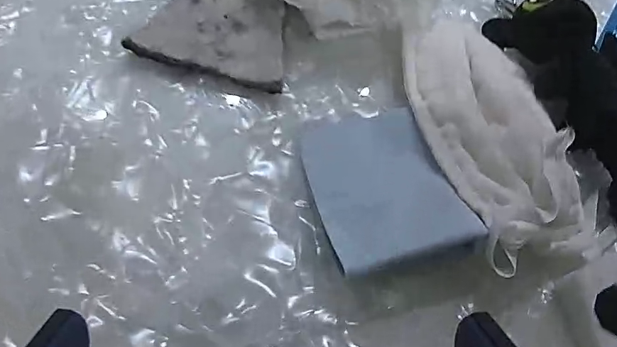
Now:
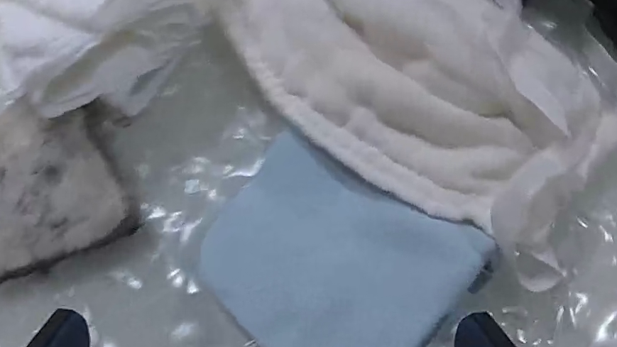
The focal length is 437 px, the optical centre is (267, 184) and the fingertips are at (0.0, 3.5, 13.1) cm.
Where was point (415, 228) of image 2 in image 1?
[448, 198]
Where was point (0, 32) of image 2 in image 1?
out of view
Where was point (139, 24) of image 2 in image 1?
out of view
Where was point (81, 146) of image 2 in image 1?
[272, 26]
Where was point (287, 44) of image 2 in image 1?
[433, 67]
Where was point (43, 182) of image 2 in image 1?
[228, 26]
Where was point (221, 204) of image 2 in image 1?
[335, 120]
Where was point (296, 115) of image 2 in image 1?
[416, 104]
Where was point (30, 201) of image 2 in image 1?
[209, 29]
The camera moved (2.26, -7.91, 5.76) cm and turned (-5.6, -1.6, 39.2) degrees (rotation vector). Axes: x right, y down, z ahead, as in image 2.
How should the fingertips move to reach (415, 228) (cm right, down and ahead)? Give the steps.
Match in image 1: (448, 198)
Lens distortion: small
Corrected for the turn = (448, 198) rotated by (5.6, 1.6, -39.2) degrees = (417, 33)
Parallax in y = 33 - 228 = -195 px
Pixels from centre = 33 - 184 = -151 px
Depth = (focal length * move down - pixels from centre * move ahead) / parallax = (437 * (-7.91) - (-151) * 5.76) / (-195) = (-3456.67 - (-869.76)) / (-195) = -2586.91 / (-195) = 13.3 cm
Right of the camera ≈ 4.7 cm
Down from the camera ≈ 1.4 cm
From the fingertips = (right, down, depth) - fingertips = (4.7, 1.4, 13.3) - (0.0, 3.5, 13.1) = (4.7, -2.1, 0.2) cm
Between the fingers? no
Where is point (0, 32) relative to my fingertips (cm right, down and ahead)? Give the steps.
Match in image 1: out of view, so can't triangulate
Depth by eye ≈ 16.2 cm
Right of the camera ≈ -12.1 cm
Down from the camera ≈ -6.9 cm
From the fingertips = (right, down, depth) - fingertips = (-12.1, -6.9, 16.2) - (0.0, 3.5, 13.1) = (-12.1, -10.4, 3.1) cm
Between the fingers? no
